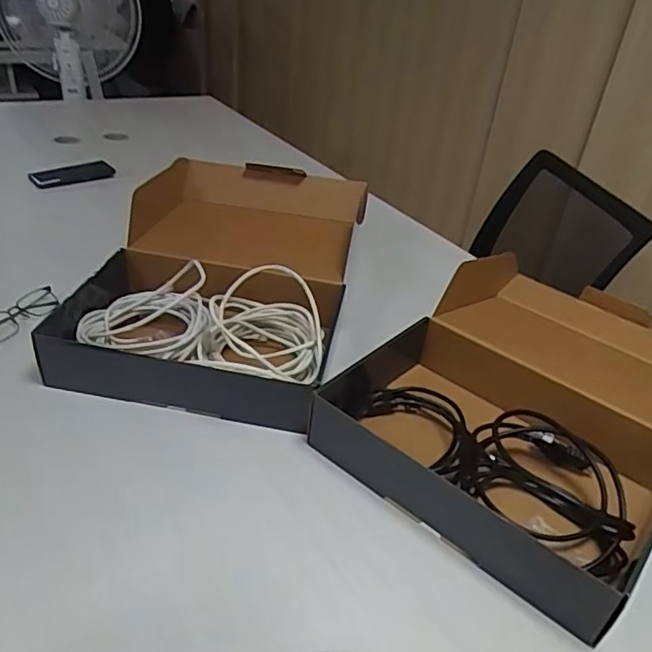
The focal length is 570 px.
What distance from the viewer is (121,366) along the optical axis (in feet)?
2.181

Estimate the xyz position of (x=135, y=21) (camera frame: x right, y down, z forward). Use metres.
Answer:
(-0.825, -1.319, 2.485)

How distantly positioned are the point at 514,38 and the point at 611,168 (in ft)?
2.869

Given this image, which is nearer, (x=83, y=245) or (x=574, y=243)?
(x=83, y=245)

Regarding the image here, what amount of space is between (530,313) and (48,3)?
5.342 feet

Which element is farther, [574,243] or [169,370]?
[574,243]

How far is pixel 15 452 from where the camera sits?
0.630 metres

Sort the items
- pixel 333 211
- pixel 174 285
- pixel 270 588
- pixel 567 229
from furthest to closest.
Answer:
pixel 567 229, pixel 333 211, pixel 174 285, pixel 270 588

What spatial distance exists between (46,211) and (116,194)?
0.162 metres

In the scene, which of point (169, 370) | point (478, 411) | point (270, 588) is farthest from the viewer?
point (478, 411)

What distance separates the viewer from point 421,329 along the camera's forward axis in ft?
2.566

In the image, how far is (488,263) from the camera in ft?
2.775

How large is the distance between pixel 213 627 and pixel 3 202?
1132 millimetres

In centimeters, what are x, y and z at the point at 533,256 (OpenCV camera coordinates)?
(71.2, -23.9, 197.5)

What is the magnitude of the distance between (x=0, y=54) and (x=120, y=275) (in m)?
2.065

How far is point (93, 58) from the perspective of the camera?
243.7cm

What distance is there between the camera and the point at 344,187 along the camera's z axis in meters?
1.033

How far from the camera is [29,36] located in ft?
6.328

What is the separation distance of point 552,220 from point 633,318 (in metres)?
1.018

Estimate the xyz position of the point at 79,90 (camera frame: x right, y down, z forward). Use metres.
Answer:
(-0.807, -0.773, 1.885)

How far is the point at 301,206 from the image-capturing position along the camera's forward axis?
1.075 metres

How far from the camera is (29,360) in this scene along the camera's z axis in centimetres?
72.8

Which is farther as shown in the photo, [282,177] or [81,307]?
[282,177]
